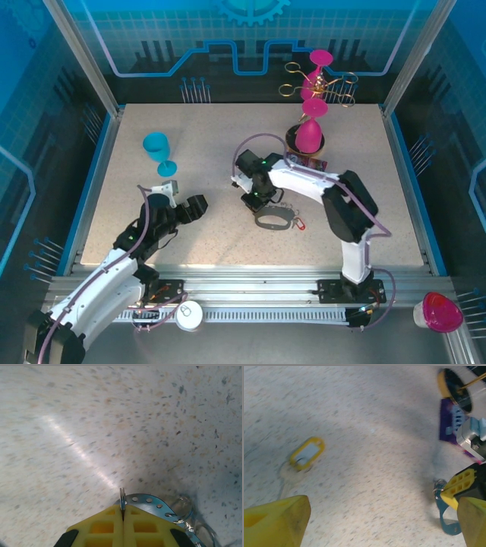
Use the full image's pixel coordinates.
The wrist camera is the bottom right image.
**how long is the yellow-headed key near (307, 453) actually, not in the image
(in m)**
0.048 m

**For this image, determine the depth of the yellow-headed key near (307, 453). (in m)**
0.197 m

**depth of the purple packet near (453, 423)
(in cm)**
40.3 cm

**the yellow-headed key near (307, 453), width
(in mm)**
23 mm

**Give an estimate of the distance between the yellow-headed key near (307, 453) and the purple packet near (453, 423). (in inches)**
13.4 in

